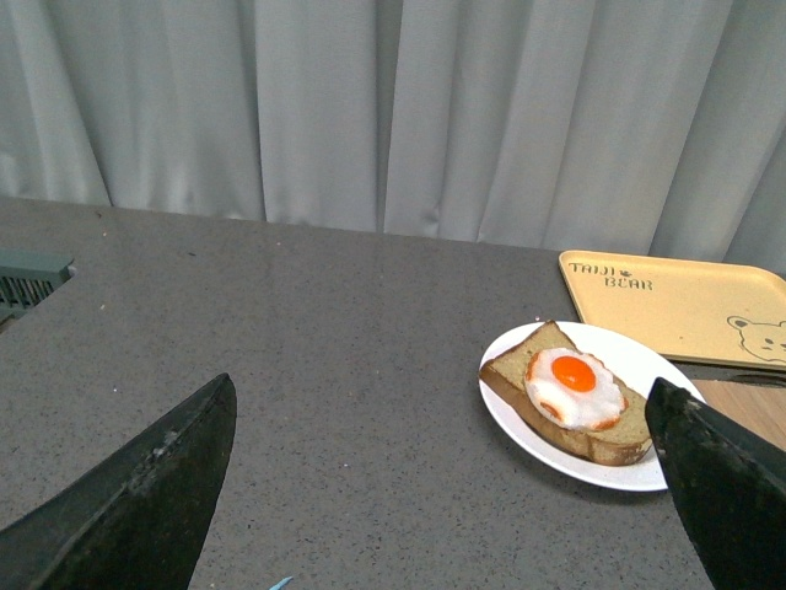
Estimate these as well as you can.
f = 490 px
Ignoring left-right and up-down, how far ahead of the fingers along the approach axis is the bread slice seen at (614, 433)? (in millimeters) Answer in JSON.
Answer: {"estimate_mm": 211}
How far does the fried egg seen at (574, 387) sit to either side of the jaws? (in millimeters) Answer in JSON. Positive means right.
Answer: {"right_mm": 146}
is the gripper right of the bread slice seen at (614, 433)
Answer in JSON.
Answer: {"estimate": false}
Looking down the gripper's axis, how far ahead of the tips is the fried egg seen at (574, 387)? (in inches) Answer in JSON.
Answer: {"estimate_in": 9.8}
